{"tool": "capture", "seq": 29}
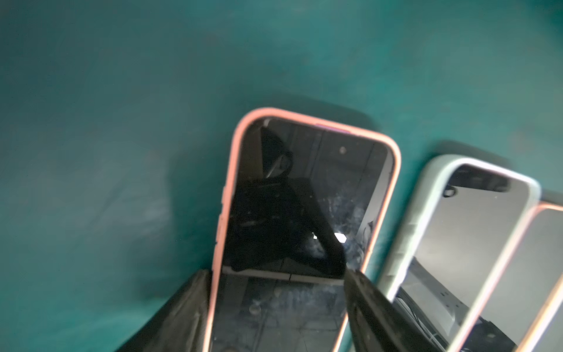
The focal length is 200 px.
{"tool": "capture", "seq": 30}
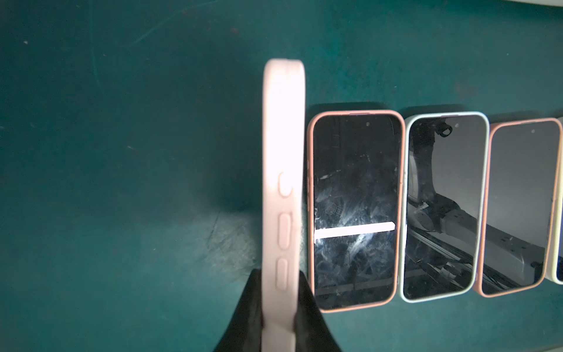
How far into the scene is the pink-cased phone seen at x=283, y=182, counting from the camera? 6.4 centimeters
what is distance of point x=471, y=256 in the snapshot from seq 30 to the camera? 17.2 centimeters
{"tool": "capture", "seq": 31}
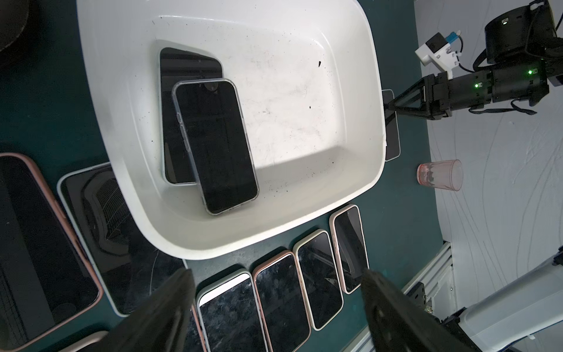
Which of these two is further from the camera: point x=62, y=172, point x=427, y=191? Point x=427, y=191
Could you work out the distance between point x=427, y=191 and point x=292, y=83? 50.8 centimeters
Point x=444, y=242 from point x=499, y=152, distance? 28.6 centimeters
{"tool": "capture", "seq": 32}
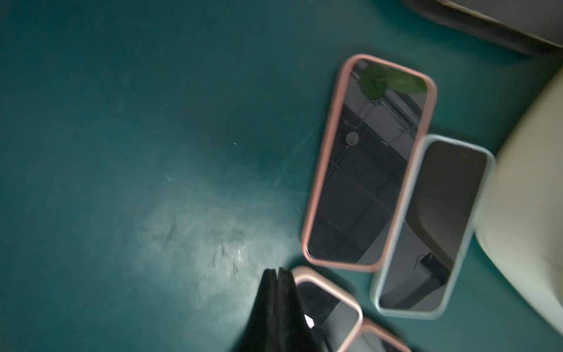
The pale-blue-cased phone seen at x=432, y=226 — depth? 16.9 centimeters
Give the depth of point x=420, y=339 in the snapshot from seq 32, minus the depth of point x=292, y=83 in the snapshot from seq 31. -12.2 centimeters
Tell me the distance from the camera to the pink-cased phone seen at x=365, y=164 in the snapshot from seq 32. 15.5 centimeters
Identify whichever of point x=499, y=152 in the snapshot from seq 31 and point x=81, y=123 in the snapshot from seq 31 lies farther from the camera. Point x=499, y=152 in the snapshot from seq 31
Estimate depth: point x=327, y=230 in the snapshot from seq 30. 15.1 centimeters
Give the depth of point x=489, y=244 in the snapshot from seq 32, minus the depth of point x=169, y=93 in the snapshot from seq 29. 10.3 centimeters
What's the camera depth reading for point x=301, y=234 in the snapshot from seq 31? 32.8 centimeters
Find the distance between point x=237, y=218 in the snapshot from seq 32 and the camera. 14.9 centimeters
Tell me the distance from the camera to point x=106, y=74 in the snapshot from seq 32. 12.4 centimeters
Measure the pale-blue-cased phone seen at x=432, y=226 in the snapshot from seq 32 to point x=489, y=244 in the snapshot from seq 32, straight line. 5.6 centimeters
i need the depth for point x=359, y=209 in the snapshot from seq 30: 15.3 centimeters
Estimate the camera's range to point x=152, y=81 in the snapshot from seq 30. 12.8 centimeters
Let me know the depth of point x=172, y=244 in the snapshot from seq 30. 14.3 centimeters
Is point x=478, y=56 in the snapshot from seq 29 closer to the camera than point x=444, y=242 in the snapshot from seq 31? Yes
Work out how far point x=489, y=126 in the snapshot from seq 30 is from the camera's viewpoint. 15.6 centimeters
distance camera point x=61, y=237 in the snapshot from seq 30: 13.3 centimeters
